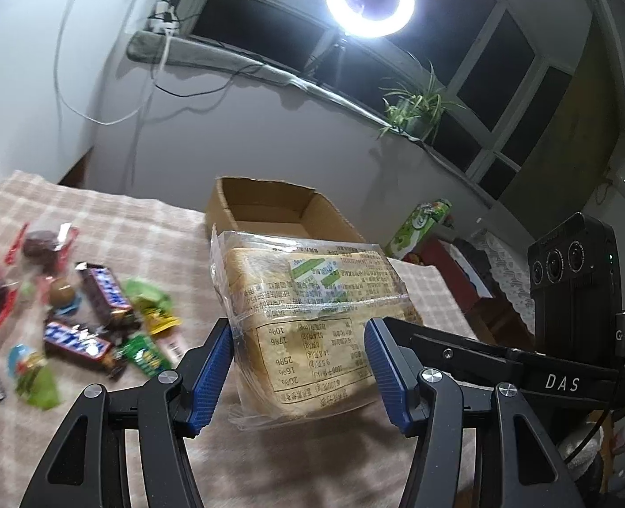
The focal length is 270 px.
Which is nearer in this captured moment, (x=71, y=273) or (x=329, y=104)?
(x=71, y=273)

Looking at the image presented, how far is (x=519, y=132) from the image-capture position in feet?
5.350

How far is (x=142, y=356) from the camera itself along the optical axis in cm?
17.0

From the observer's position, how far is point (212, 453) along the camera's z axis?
0.146 meters

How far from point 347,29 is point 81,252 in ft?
2.655

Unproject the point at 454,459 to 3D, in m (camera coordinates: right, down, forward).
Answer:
(0.035, 0.050, 0.045)

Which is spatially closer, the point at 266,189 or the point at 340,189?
the point at 266,189

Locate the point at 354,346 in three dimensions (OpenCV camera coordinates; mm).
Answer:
(21, 45, 127)

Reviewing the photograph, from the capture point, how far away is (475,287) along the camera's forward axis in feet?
2.905

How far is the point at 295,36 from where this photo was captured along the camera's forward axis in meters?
1.076

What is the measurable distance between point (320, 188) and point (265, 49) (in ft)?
3.046

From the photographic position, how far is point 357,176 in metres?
0.848

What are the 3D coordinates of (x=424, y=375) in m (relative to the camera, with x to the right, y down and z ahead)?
(0.038, 0.040, 0.078)

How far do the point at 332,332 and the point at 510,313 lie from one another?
5.302 ft

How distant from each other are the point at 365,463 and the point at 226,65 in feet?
2.502

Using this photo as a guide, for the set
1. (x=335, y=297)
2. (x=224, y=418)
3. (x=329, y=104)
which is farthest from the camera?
(x=329, y=104)

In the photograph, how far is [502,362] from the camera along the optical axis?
8.2 centimetres

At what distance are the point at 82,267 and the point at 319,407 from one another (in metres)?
0.230

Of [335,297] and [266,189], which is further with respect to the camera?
[266,189]

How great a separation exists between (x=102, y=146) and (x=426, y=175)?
3.497 ft

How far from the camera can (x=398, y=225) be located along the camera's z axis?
106.7 cm

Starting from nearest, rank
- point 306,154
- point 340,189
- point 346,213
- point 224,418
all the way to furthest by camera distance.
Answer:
point 224,418
point 306,154
point 340,189
point 346,213

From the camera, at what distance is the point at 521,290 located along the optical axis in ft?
3.273
